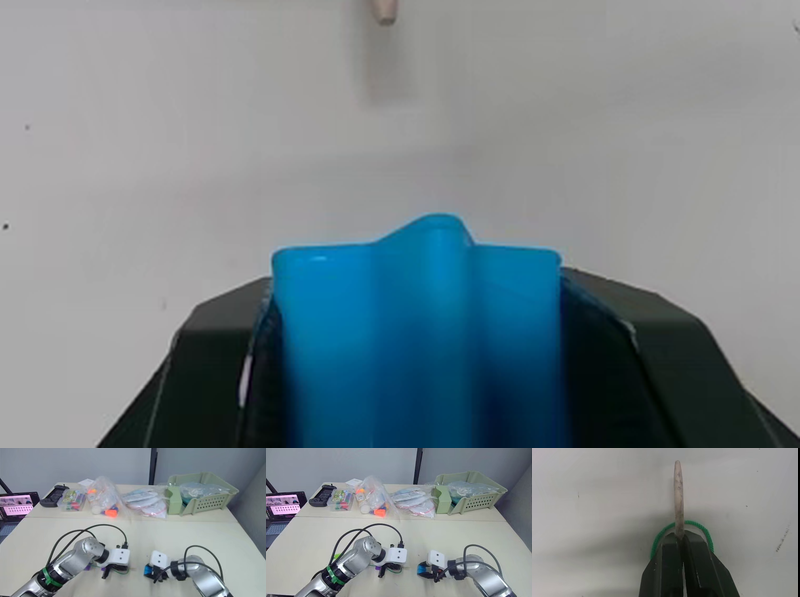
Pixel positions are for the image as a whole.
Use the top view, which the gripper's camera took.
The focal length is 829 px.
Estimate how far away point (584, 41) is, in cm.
12.6
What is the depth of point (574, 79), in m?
0.12
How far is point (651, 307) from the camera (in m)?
0.08
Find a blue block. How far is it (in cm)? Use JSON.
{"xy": [426, 364], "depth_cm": 8.3}
